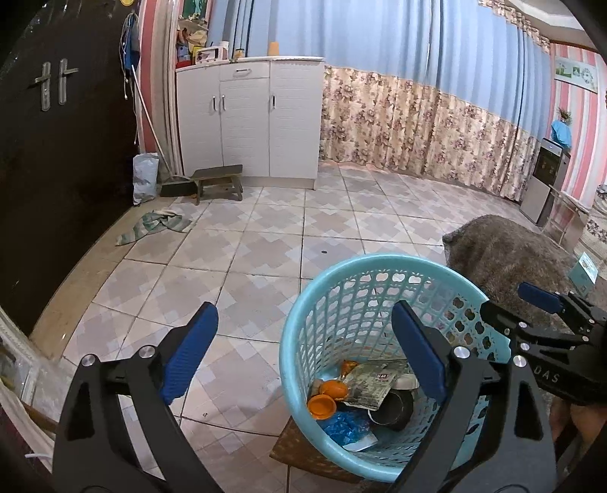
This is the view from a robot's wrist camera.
| depth reading for the surface at [388, 328] | 33 cm |
| distant one of the surface at [358, 177], the surface at [106, 241] | the surface at [358, 177] |
| farther of the surface at [126, 227] and the surface at [430, 65] | the surface at [430, 65] |
| the surface at [423, 82] distance from lens | 157 cm |
